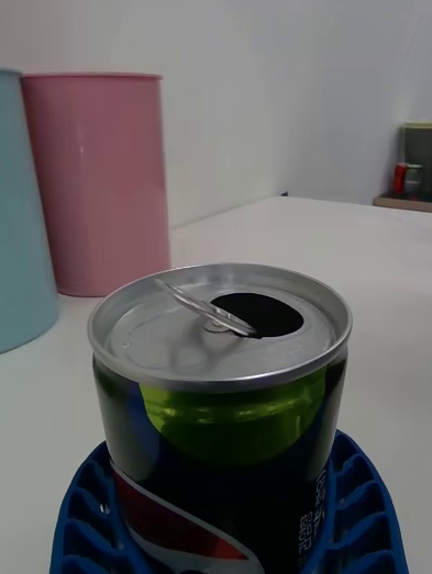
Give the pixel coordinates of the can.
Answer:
[220, 413]

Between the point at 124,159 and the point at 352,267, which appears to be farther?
the point at 352,267

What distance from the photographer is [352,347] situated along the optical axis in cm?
36.5

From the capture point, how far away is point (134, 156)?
1.477ft

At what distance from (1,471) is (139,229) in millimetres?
285

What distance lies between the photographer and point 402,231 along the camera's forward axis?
2.250 feet

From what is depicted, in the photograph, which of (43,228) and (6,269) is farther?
(43,228)

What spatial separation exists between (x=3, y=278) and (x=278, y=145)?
0.712 metres

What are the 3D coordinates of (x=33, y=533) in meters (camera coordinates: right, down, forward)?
(-0.091, 0.123, 0.214)

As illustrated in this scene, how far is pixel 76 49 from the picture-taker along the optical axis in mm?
533

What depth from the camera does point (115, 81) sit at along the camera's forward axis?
1.351ft

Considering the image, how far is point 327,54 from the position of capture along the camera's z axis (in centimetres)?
99.3

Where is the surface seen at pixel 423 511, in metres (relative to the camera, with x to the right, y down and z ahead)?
(0.106, 0.115, 0.212)

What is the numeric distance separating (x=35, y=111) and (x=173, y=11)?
0.340 meters

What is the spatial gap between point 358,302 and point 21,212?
0.333m

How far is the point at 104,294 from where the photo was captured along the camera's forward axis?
19.18 inches

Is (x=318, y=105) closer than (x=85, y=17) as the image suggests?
No

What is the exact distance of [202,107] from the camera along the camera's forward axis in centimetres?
72.4
